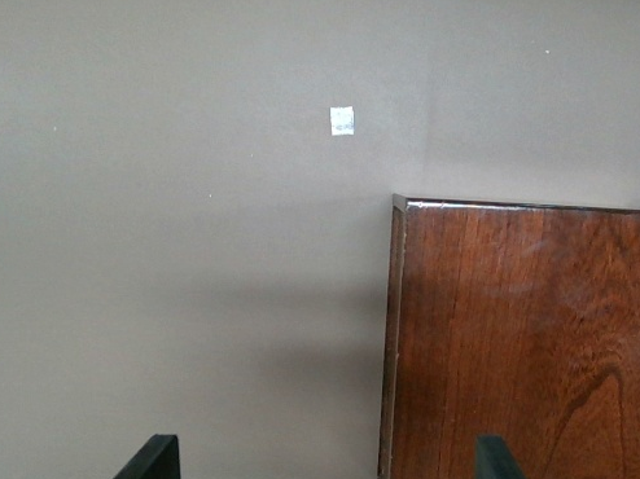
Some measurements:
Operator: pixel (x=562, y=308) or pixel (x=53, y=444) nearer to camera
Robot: pixel (x=562, y=308)
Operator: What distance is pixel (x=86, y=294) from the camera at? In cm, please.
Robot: 58.9
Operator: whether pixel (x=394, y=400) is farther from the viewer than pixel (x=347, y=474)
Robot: No.
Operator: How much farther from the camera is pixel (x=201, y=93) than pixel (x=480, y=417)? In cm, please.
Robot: 20.4
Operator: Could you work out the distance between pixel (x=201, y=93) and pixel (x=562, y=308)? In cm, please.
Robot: 42.0
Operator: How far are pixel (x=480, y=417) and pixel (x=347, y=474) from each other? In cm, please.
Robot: 29.1
